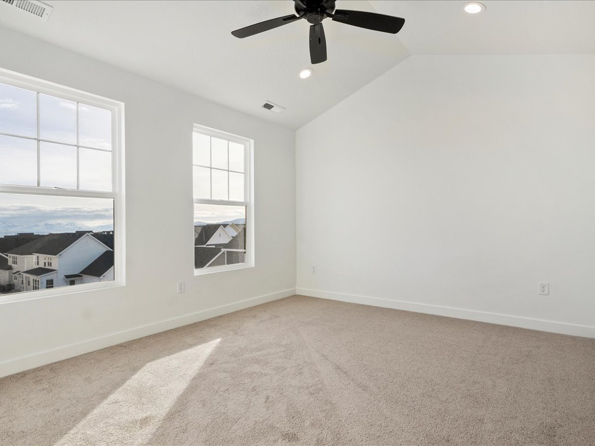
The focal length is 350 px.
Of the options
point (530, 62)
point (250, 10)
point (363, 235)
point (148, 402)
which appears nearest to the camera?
point (148, 402)

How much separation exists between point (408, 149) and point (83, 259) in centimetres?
358

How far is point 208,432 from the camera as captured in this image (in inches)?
70.2

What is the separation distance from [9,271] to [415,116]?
4.15 metres

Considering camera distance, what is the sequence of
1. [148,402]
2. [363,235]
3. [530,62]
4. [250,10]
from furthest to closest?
[363,235] → [530,62] → [250,10] → [148,402]

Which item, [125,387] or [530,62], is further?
[530,62]

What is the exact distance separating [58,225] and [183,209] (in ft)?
3.67

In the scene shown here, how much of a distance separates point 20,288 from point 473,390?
3.25 m

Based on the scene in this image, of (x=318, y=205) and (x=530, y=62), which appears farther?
(x=318, y=205)

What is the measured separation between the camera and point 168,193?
11.6ft

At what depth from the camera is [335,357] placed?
2.73 m

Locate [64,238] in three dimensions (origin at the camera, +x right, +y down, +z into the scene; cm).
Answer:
(-190, 12, 289)

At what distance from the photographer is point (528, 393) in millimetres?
2116

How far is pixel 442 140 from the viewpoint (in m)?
3.95

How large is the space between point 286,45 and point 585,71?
2784 millimetres

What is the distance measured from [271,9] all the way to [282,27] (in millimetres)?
261

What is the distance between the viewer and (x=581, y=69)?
3.19 metres

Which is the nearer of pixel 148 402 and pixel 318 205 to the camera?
pixel 148 402

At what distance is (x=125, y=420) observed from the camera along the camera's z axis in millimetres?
1908

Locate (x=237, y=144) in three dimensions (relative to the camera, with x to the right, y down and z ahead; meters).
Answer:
(-0.75, -1.00, 4.44)

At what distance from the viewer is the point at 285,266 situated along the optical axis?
5.03m

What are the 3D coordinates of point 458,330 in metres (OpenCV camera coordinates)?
(1.57, 1.05, 3.38)

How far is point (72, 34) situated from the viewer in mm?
2625
